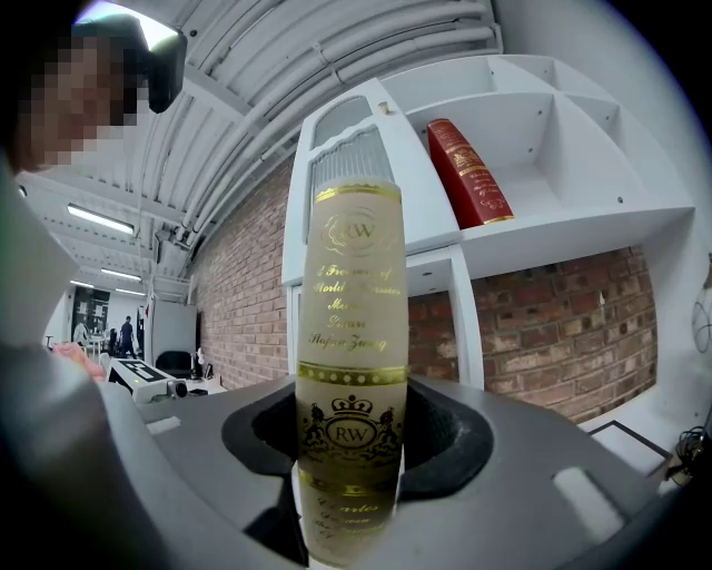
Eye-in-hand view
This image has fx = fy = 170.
**Question:** depth check: the spot at [347, 159] vs the spot at [388, 276], which is farther
**Answer:** the spot at [347, 159]

**Question:** I'd like the distance from the camera to the red book at pixel [466, 173]. Report lengths in inches.
**Answer:** 8 in

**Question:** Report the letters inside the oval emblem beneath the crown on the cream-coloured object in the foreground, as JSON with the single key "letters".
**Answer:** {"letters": "RW"}

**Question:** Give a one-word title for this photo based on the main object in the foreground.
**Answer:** Book

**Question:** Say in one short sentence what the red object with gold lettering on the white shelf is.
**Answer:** It is a book with a red spine.

**Question:** Which one is deeper in the image, the spot at [416, 249] or the spot at [310, 351]?
**Answer:** the spot at [416, 249]

**Question:** How far does the spot at [330, 322] lie from the point of view of this shot, in inches?
**Answer:** 3 in

